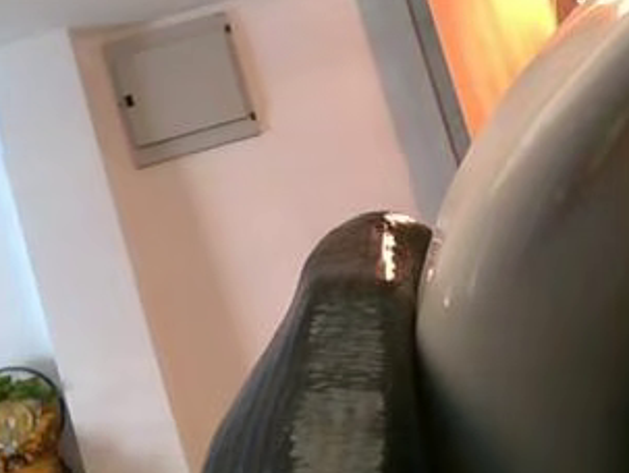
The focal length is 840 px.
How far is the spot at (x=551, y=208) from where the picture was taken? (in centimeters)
6.1

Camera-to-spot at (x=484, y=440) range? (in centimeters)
6.6

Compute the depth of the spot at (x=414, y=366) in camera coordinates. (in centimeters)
6.9

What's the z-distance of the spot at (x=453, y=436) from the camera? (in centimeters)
6.7

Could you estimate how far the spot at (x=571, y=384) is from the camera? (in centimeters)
6.2

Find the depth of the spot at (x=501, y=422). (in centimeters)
6.5

